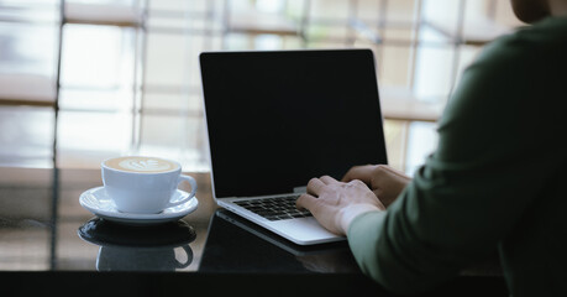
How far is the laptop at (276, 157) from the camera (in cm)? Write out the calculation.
Opposite edges: (295, 50), (296, 244)
Actual span ≈ 27.4 cm
Apparent span = √((296 − 295)² + (244 − 50)²) = 194 px
Focal length ≈ 1270 px
Depth = focal length × actual span / apparent span = 1270 × 27.4 / 194 = 179.4 cm
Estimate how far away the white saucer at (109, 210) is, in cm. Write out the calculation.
Opposite edges: (78, 202), (197, 208)
Actual span ≈ 14.8 cm
Apparent span = √((197 − 78)² + (208 − 202)²) = 119 px
Depth = focal length × actual span / apparent span = 1270 × 14.8 / 119 = 157.9 cm
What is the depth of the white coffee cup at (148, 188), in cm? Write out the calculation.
Opposite edges: (102, 184), (196, 184)
Actual span ≈ 11.6 cm
Apparent span = 196 − 102 = 94 px
Depth = focal length × actual span / apparent span = 1270 × 11.6 / 94 = 156.7 cm
